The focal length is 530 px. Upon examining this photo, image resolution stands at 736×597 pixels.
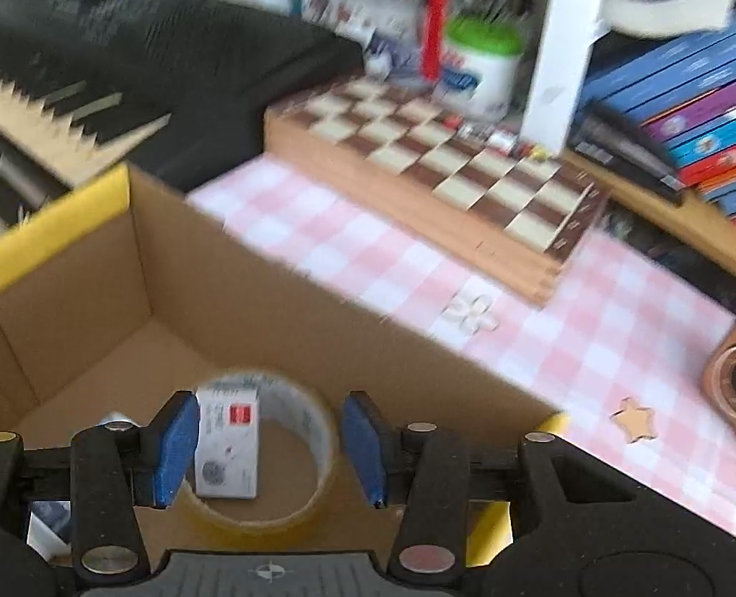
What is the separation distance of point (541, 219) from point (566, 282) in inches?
2.35

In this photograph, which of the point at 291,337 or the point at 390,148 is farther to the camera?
the point at 390,148

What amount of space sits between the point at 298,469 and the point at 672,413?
26.0cm

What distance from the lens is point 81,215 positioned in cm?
23.4

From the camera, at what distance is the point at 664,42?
0.41 meters

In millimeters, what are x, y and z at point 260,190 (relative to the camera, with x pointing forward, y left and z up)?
(439, 89, 90)

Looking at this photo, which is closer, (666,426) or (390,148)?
(666,426)

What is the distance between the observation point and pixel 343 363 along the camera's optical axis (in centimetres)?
23.0

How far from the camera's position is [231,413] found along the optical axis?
0.24 meters

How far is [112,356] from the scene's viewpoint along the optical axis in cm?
30.2

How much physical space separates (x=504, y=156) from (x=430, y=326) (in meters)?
0.18

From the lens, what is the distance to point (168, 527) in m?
0.24

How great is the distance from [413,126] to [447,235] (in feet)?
0.39

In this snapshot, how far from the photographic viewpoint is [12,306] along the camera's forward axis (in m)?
0.22

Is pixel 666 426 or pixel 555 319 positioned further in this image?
pixel 555 319

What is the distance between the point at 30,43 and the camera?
587mm

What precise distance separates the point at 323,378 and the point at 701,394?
0.29 meters

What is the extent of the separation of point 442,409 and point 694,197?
0.42 m

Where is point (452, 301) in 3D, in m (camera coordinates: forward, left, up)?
(0.378, -0.060, -0.002)

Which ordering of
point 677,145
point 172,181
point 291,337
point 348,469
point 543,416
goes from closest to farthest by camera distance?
1. point 543,416
2. point 291,337
3. point 348,469
4. point 172,181
5. point 677,145

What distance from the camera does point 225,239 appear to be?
0.23 metres

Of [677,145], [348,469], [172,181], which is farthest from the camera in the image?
[677,145]

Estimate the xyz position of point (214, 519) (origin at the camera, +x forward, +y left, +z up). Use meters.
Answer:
(0.207, 0.061, -0.094)
